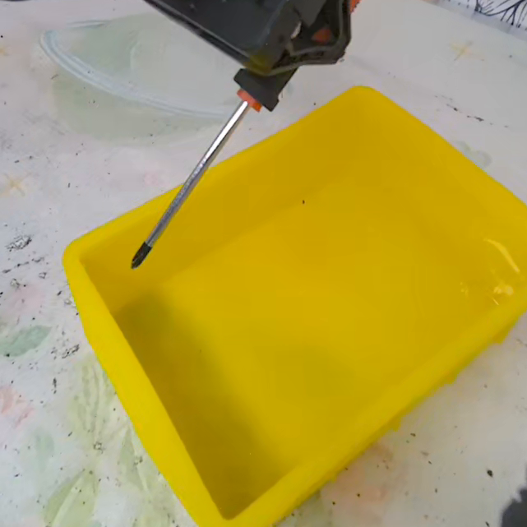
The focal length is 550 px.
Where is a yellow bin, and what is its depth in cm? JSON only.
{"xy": [345, 260], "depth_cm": 39.1}
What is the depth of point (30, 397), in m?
0.347
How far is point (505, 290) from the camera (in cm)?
34.7
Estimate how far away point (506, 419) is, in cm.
32.4
